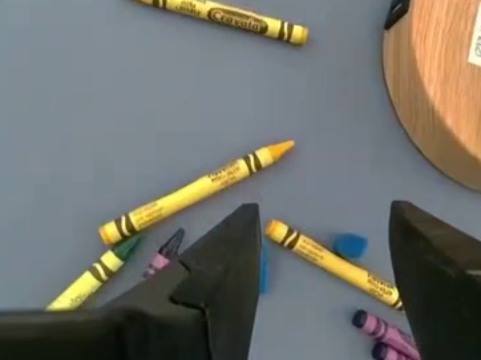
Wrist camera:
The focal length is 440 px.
[request] The gripper won't move. Which way, right or left in this image, does the purple crayon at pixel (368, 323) have to travel to get in line with it?
[reply] Left.
[request] Would the fingertips stop short of the purple crayon with the gripper advancing 100 mm? Reply YES or NO.
[reply] NO.
